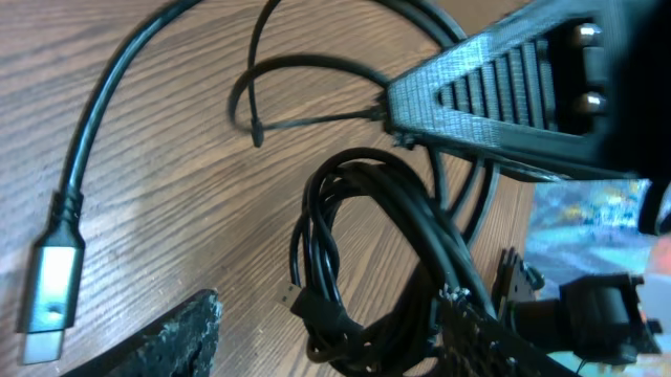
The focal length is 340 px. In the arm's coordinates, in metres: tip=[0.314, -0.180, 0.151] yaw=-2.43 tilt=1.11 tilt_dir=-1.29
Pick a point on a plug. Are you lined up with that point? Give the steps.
Plug: at (57, 258)
Where the gripper would land if it went straight down: (163, 340)
Error right in the image ≈ -0.066 m
Error up in the image ≈ 0.037 m
Image right, in the arm's axes = (cos(yaw), sin(yaw)) = (cos(-2.43), sin(-2.43)) = (-0.757, -0.653)
Image up, in the arm's axes = (-sin(yaw), cos(yaw)) = (0.653, -0.757)
Move = error right · image right + error up · image up = -0.066 · (-0.757, -0.653) + 0.037 · (0.653, -0.757) = (0.074, 0.015) m
New position = tip + move = (0.314, -0.180) + (0.074, 0.015) = (0.388, -0.165) m
Distance to move = √(0.074² + 0.015²) = 0.076 m
Lined up (within 0.02 m)? 0.076 ≥ 0.02, so no
